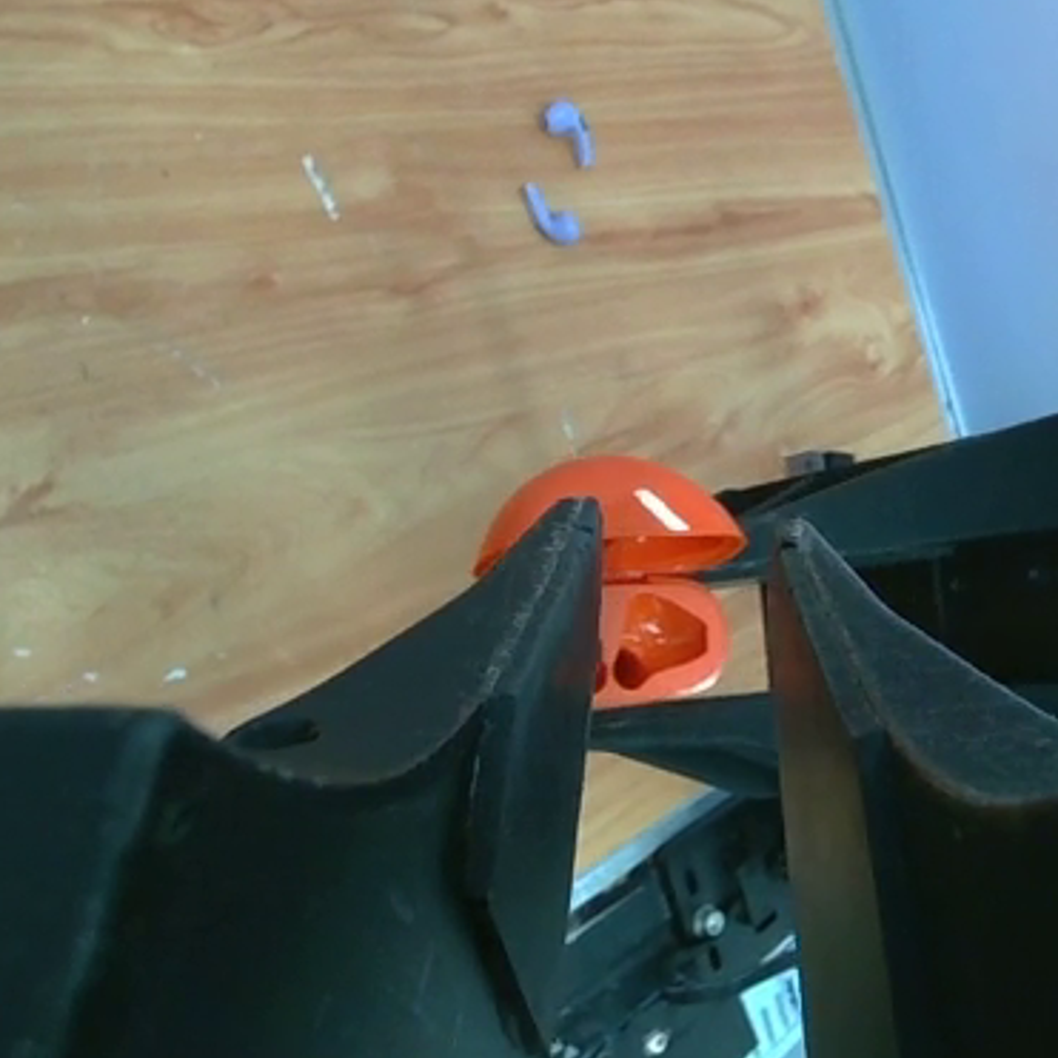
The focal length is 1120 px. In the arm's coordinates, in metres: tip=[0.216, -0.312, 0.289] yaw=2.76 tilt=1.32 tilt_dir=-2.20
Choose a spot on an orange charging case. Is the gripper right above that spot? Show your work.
Orange charging case: pixel (668, 531)
Going straight down, the gripper lands at: (61, 668)
Gap right in the image ≈ 0.019 m
Gap up in the image ≈ 0.007 m
Image right, in the arm's axes = (cos(yaw), sin(yaw)) = (cos(2.76), sin(2.76)) = (-0.928, 0.372)
Image up, in the arm's axes = (-sin(yaw), cos(yaw)) = (-0.372, -0.928)
Move = gap right × image right + gap up × image up = 0.019 × (-0.928, 0.372) + 0.007 × (-0.372, -0.928) = (-0.020, 0.001) m
New position = tip + move = (0.216, -0.312) + (-0.020, 0.001) = (0.196, -0.311) m
Distance to move = √((-0.020)² + 0.001²) = 0.02002 m
Lined up (within 0.02 m)? 0.02002 ≥ 0.02, so no
